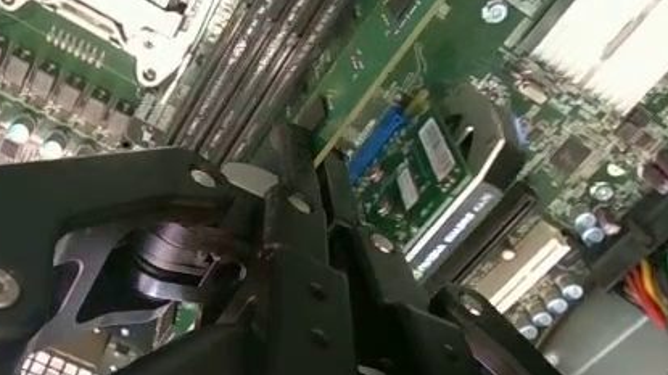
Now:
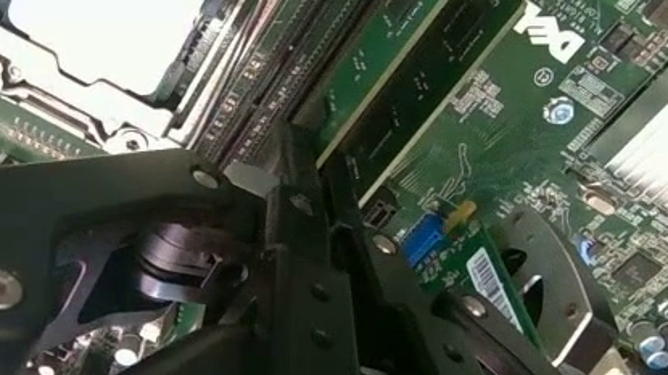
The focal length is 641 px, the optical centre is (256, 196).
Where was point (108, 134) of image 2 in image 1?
[129, 36]
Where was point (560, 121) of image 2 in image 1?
[496, 20]
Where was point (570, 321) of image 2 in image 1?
[488, 149]
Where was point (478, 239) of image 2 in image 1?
[429, 113]
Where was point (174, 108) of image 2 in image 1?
[182, 12]
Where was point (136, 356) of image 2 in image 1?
hidden
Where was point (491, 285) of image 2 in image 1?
[435, 141]
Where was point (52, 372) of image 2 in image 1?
hidden
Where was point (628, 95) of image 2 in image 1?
out of view
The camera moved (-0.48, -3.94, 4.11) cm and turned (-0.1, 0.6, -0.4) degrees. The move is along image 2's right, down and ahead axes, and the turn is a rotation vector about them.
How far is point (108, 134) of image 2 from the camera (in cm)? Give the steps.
Match in image 1: (129, 36)
Lens distortion: small
Without the rotation = (129, 36) rotated by (0.1, -0.6, 0.4) degrees = (123, 34)
Parallax in y = 34 − 134 = -100 px
Pixels from centre = 34 − 196 = -162 px
Depth = (focal length × move down − pixels from centre × move ahead) ÷ parallax = (641 × (-3.94) − (-162) × 4.11) ÷ (-100) = (-2525.54 − (-665.82)) ÷ (-100) = -1859.72 ÷ (-100) = 18.6 cm
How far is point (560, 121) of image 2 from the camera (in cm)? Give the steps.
Match in image 1: (496, 20)
Lens distortion: small
Without the rotation = (496, 20) rotated by (0.1, -0.6, 0.4) degrees = (490, 21)
Parallax in y = 21 − 121 = -100 px
Pixels from centre = 21 − 196 = -175 px
Depth = (focal length × move down − pixels from centre × move ahead) ÷ parallax = (641 × (-3.94) − (-175) × 4.11) ÷ (-100) = (-2525.54 − (-719.25)) ÷ (-100) = -1806.29 ÷ (-100) = 18.1 cm
